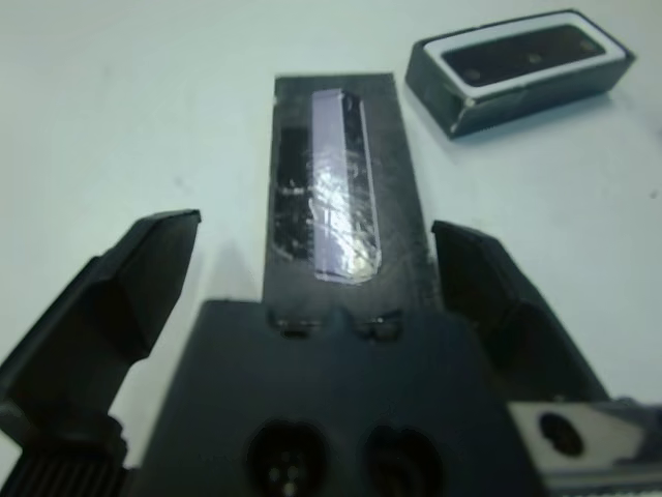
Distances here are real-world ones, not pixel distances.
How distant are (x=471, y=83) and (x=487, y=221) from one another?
0.063 m

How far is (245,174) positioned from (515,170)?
0.126 m

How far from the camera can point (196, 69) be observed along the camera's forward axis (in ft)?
0.593

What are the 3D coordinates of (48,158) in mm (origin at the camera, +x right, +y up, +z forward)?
(-137, 47, 154)

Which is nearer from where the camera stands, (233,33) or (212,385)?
(212,385)

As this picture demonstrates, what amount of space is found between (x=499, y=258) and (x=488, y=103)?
0.309 ft

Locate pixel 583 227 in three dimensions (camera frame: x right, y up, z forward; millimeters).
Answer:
(113, 10, 127)

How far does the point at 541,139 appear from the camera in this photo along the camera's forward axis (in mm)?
149

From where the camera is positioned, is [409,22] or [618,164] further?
[409,22]

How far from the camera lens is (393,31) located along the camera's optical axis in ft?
0.630

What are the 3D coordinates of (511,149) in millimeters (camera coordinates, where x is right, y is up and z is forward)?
(94, 49, 147)

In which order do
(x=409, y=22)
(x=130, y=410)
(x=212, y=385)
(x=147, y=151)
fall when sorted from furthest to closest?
(x=409, y=22)
(x=147, y=151)
(x=130, y=410)
(x=212, y=385)

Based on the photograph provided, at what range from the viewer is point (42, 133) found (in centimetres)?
16.2

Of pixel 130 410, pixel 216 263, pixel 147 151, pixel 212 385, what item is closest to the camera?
pixel 212 385

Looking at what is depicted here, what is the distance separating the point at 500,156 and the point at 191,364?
6.20 inches

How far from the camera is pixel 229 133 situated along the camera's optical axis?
0.514 ft

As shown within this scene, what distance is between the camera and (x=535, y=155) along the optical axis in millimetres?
144

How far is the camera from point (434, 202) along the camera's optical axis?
0.134 meters

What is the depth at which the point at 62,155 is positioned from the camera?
0.505 feet

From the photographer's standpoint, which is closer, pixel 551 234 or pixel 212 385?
pixel 212 385

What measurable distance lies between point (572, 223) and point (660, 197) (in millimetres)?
51

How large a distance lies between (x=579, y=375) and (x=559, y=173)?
121 millimetres

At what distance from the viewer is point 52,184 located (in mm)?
146
